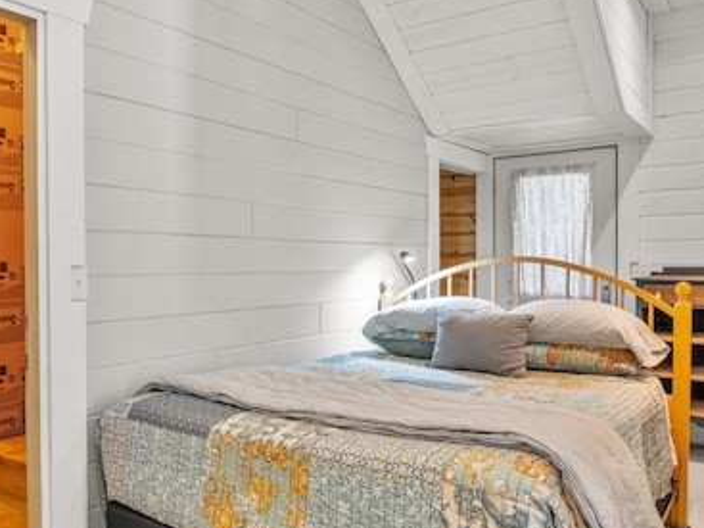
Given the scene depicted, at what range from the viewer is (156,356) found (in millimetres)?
2507

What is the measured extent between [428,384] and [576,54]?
6.54 ft

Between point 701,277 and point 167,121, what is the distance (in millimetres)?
3178

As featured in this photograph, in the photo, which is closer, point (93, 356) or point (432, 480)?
point (432, 480)

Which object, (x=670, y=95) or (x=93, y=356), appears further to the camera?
(x=670, y=95)

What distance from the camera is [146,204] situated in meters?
2.47

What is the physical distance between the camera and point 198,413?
80.1 inches

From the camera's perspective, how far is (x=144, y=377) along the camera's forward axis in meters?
2.47

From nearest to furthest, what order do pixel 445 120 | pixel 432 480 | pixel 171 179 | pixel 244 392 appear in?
pixel 432 480
pixel 244 392
pixel 171 179
pixel 445 120

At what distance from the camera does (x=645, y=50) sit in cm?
431

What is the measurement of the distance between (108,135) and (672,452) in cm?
240

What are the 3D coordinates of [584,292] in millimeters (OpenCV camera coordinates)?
(1493, 186, 4490)

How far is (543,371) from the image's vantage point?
2990 millimetres

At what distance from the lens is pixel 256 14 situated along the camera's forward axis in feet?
9.79

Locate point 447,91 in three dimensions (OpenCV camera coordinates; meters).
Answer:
(0.55, -1.00, 3.96)

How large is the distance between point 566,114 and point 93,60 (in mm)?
2665

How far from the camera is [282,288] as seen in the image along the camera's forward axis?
10.3 feet

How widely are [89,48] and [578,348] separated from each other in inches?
88.5

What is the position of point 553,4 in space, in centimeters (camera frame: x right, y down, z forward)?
(96, -124, 332)

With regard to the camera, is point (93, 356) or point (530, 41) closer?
point (93, 356)

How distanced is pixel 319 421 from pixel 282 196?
148 cm

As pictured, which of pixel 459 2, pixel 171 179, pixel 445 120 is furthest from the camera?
pixel 445 120

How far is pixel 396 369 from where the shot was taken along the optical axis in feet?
9.54
